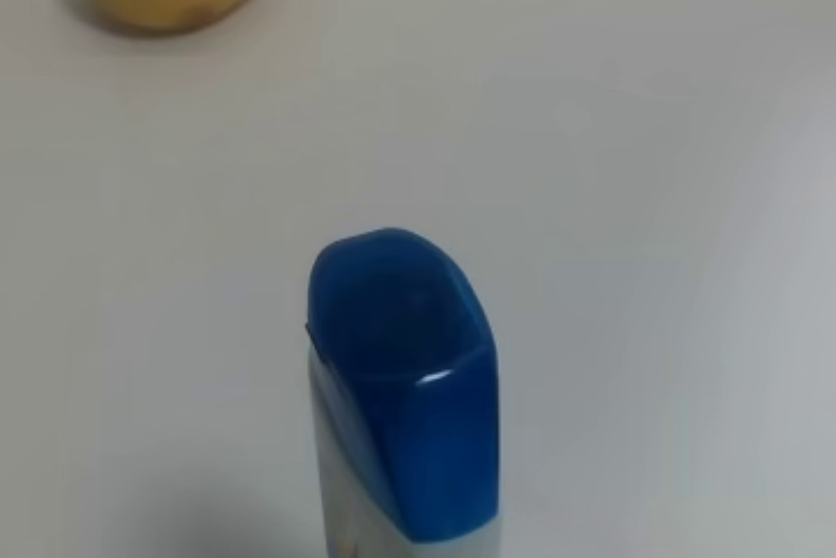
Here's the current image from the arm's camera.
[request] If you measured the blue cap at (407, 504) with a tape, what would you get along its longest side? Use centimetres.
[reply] approximately 6.4 cm
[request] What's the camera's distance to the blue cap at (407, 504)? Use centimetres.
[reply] approximately 28.0 cm
